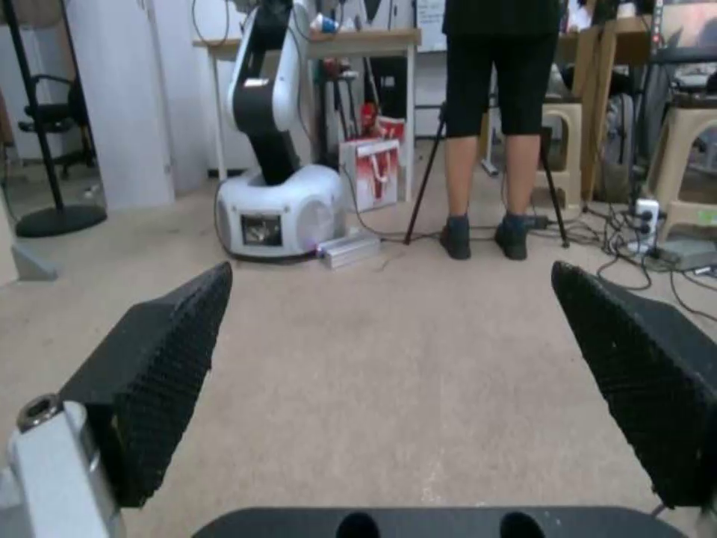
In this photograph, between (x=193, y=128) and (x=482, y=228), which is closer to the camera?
(x=482, y=228)

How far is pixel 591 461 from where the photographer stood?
66.7cm

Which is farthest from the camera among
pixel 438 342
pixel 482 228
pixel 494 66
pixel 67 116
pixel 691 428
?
pixel 67 116

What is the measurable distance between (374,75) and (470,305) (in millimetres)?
2847

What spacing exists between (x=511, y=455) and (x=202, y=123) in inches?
98.81

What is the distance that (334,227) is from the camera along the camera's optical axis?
1.496m

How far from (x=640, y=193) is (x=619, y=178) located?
47.8 centimetres

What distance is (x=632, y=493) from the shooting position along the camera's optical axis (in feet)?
2.015

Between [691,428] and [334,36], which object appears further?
[334,36]

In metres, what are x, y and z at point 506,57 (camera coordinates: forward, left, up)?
(1.189, -0.474, 0.516)

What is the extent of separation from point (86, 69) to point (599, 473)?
8.060 ft

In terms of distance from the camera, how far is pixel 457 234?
138.9cm

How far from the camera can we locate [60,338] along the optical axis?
1.055 m

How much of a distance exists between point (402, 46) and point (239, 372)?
52.36 inches

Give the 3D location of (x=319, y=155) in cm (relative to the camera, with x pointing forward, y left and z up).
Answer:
(257.4, 29.1, 59.1)

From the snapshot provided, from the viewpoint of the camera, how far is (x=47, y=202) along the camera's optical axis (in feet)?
7.183

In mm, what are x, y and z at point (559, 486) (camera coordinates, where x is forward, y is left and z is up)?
(632, -346, -286)

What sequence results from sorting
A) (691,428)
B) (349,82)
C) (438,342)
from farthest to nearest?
(349,82) → (438,342) → (691,428)

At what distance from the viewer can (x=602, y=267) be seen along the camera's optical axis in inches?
52.89

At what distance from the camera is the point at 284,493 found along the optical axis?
25.32 inches

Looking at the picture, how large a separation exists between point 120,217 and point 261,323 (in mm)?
1375

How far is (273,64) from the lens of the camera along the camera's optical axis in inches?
53.43

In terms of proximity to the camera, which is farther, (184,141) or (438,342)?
(184,141)
